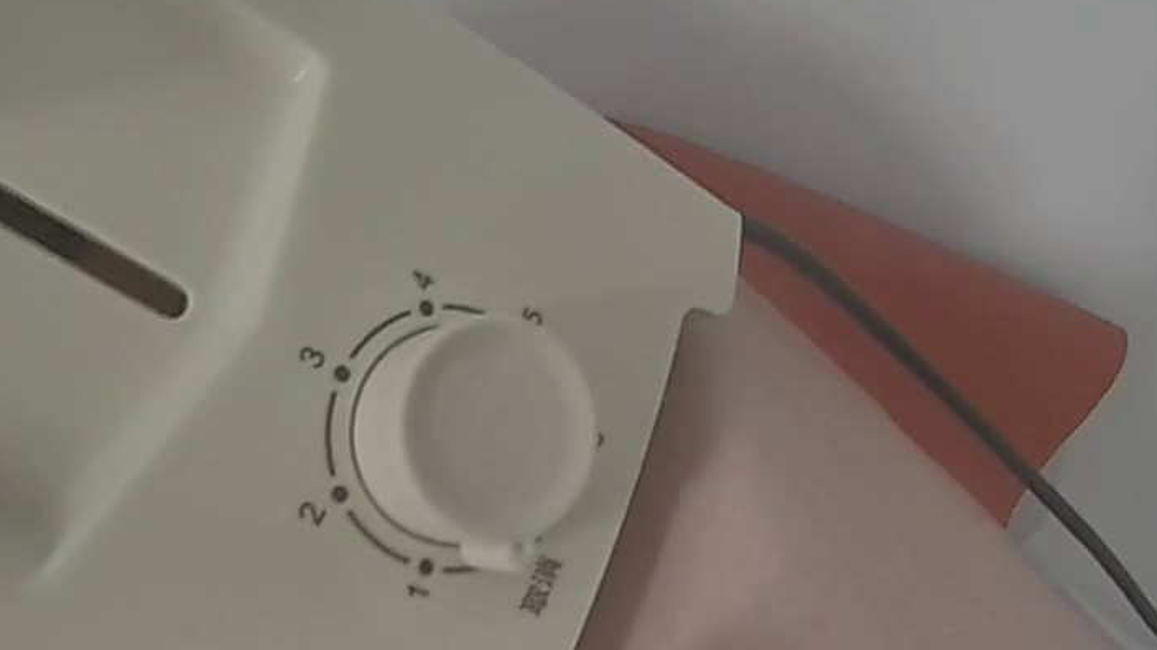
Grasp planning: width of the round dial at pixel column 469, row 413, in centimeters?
3.1
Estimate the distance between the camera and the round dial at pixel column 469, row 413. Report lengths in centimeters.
10.5
